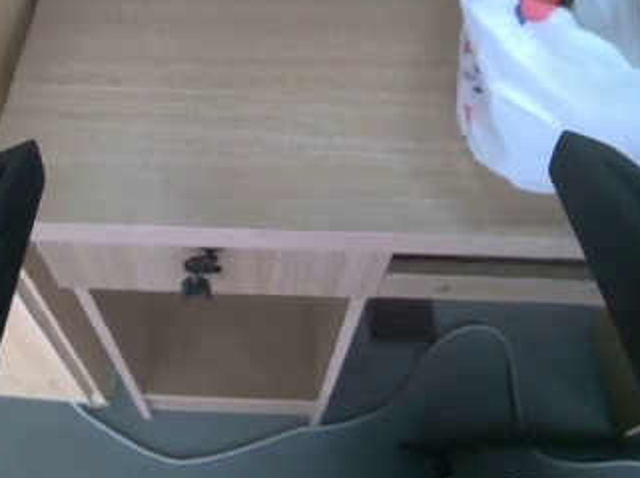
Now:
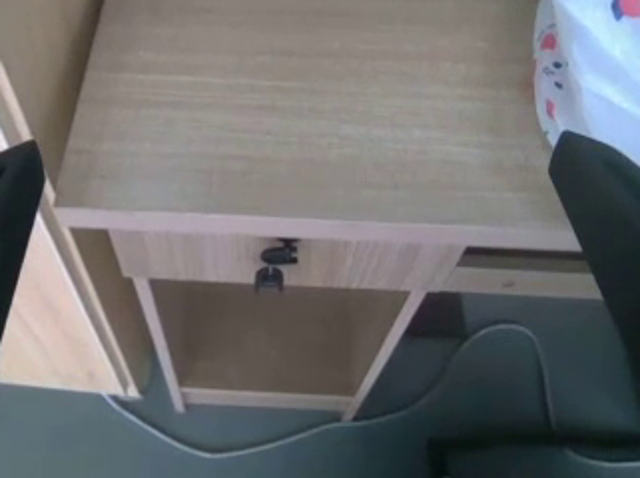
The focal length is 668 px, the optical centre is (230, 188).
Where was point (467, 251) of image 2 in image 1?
[394, 258]
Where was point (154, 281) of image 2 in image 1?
[94, 291]
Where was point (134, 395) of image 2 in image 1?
[101, 402]
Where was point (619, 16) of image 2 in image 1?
[522, 21]
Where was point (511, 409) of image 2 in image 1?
[479, 411]
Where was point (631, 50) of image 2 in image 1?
[534, 55]
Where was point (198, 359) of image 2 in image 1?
[159, 366]
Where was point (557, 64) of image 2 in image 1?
[476, 69]
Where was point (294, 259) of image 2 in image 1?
[217, 268]
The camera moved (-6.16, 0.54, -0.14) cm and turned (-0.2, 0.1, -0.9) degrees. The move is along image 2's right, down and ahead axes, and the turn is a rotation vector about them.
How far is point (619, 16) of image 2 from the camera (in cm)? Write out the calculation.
In image 1: (522, 21)
Lens distortion: small
Without the rotation = (522, 21) rotated by (0.2, -0.1, 0.9) degrees = (523, 23)
Disparity in x = 523 − 619 = -96 px
Pixels from centre = 523 − 230 = 293 px
Depth = (focal length × move right − pixels from centre × move ahead) ÷ disparity = (668 × (-6.16) − 293 × (-0.14)) ÷ (-96) = (-4114.88 − (-41.02)) ÷ (-96) = -4073.86 ÷ (-96) = 42.4 cm
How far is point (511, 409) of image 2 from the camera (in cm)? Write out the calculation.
In image 1: (479, 411)
Lens distortion: small
Without the rotation = (479, 411) rotated by (0.2, -0.1, 0.9) degrees = (474, 412)
Disparity in x = 474 − 511 = -37 px
Pixels from centre = 474 − 230 = 244 px
Depth = (focal length × move right − pixels from centre × move ahead) ÷ disparity = (668 × (-6.16) − 244 × (-0.14)) ÷ (-37) = (-4114.88 − (-34.16)) ÷ (-37) = -4080.72 ÷ (-37) = 110.3 cm
